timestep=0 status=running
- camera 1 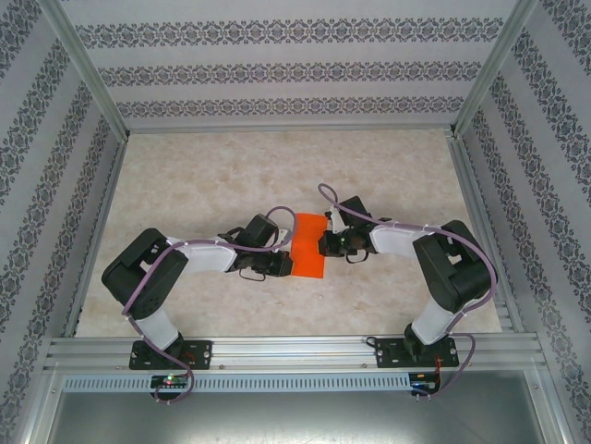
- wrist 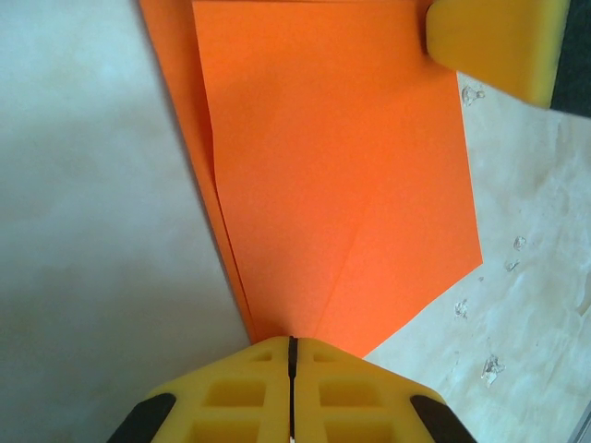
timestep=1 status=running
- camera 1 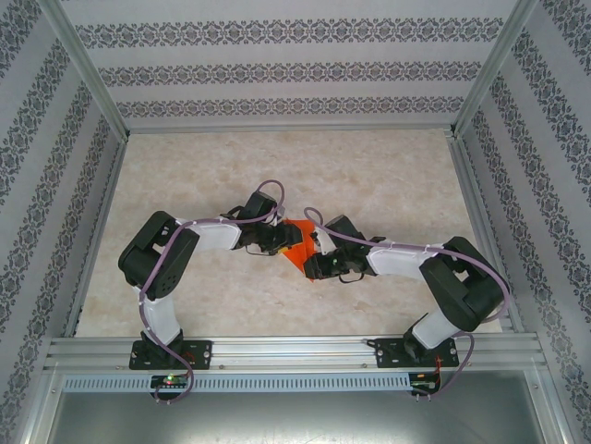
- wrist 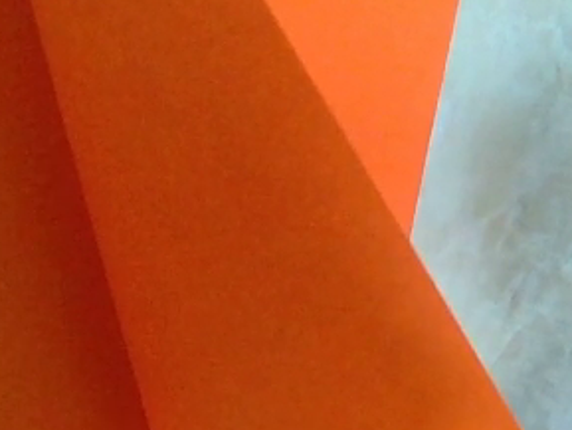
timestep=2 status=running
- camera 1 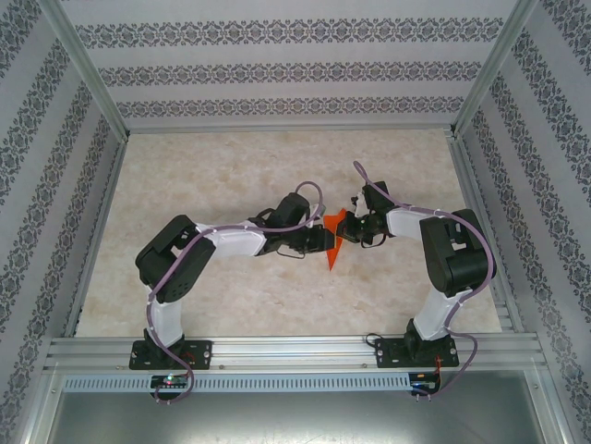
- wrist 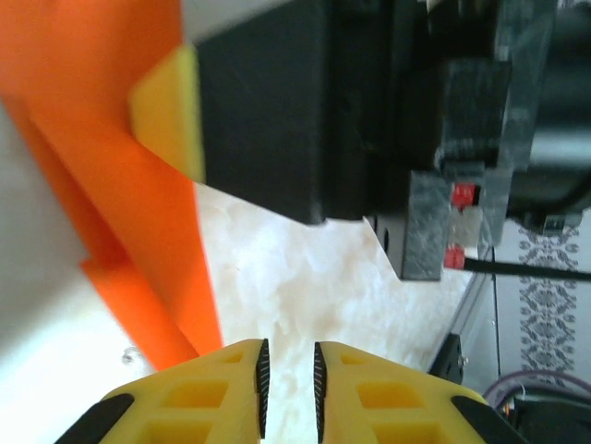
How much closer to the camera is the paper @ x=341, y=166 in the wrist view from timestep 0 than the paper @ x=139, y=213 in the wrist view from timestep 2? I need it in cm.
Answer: 2.6
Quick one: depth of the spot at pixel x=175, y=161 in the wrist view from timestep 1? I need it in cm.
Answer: 8.0
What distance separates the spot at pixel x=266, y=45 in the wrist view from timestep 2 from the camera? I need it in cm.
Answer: 8.7
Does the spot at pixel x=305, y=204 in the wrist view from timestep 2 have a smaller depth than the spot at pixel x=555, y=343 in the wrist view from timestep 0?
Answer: yes
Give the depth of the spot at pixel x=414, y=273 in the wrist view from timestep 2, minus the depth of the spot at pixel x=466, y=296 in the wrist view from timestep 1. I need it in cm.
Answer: -7.7
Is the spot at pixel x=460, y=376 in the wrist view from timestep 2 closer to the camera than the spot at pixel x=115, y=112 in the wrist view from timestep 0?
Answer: no
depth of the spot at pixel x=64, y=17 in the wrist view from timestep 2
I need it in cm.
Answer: 10.4
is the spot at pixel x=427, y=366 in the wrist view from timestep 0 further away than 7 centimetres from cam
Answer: yes
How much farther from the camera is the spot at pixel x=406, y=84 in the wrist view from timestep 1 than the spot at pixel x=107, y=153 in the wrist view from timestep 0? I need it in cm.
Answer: 5.4
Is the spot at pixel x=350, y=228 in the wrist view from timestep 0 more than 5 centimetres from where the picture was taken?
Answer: yes
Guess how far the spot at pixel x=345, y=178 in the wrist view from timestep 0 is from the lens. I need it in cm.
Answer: 9.9
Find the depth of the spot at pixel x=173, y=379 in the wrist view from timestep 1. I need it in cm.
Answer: 8.6
